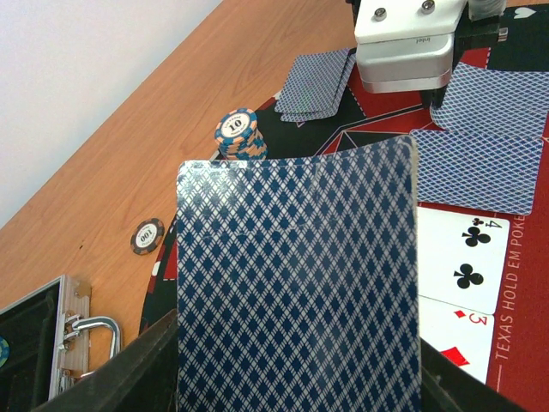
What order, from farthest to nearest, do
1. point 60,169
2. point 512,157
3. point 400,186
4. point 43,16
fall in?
1. point 60,169
2. point 43,16
3. point 512,157
4. point 400,186

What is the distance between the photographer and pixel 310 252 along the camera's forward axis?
6.6 cm

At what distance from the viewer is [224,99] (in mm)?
402

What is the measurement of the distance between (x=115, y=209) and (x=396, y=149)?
379 millimetres

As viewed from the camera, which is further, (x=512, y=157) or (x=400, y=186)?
(x=512, y=157)

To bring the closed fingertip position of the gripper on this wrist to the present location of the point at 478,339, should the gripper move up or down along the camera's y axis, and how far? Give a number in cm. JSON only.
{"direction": "down", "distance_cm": 3.8}

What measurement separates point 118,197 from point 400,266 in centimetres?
38.7

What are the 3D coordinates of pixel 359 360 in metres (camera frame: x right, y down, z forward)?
(0.017, 0.029, 0.064)

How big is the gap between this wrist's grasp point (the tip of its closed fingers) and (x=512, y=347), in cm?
15.5

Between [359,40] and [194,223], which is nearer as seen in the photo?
[194,223]

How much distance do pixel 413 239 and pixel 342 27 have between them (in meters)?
0.382

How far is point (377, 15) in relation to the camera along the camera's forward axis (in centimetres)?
14.9

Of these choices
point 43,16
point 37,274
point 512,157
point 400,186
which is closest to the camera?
point 400,186

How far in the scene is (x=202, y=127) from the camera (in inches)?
15.44

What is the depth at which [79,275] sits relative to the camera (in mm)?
351

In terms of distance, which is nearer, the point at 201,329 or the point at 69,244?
the point at 201,329

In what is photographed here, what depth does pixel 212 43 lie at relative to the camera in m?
0.485

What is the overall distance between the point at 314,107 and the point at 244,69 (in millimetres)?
140

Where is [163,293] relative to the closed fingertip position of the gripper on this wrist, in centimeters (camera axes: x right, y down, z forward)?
(-9.5, 4.0, 19.5)

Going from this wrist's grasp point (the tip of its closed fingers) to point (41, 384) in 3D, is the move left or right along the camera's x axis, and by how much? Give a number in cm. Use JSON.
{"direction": "left", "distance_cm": 17.5}

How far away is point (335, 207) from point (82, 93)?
534 millimetres

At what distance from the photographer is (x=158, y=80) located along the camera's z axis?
49.9 cm

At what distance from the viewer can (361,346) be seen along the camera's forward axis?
0.064 m

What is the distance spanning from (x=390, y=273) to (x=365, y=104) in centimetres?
26.8

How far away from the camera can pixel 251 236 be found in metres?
0.068

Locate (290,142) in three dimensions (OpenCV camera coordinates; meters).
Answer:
(0.018, -0.061, 0.318)

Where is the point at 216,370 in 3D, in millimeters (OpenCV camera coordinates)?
(-11, 34, 69)
